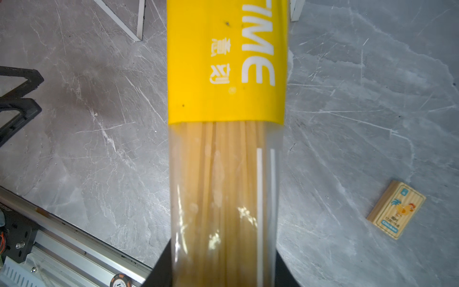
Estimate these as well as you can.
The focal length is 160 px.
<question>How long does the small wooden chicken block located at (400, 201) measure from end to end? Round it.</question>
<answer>6 cm</answer>
